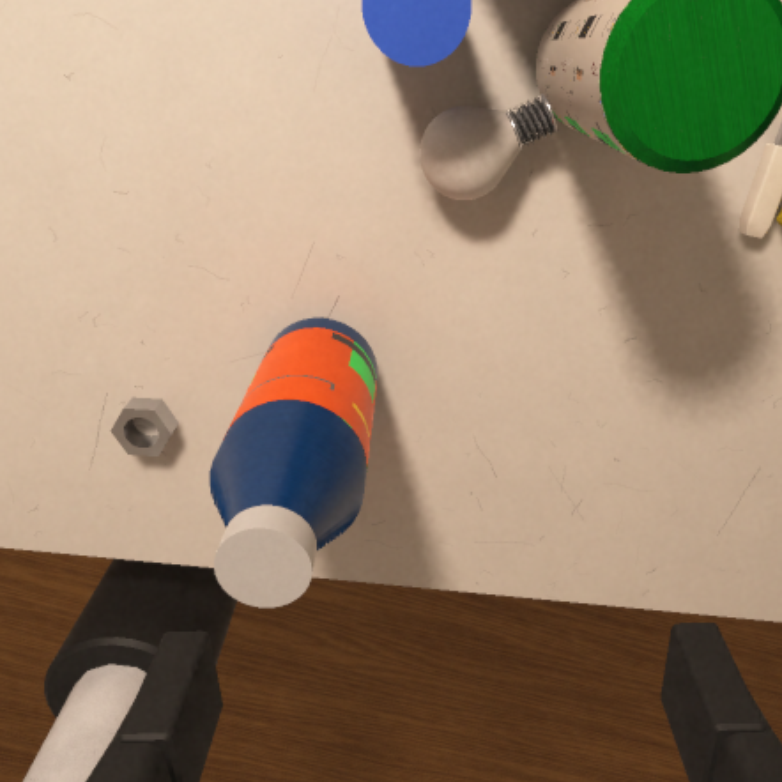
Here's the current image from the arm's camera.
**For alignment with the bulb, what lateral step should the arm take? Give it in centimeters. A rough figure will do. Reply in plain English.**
2 cm to the right to line up with the bulb.

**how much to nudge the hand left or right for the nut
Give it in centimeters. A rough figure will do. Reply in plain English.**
For the nut: 15 cm to the left.

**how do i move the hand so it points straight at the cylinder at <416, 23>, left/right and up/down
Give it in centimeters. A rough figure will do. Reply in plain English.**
Correction is 1 cm to the left and 8 cm up.

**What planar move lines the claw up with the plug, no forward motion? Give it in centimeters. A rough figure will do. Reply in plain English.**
15 cm to the right and 2 cm up, then it's aligned.

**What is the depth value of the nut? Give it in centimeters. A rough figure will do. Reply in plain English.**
Looks like 39 cm.

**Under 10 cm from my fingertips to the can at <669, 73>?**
no

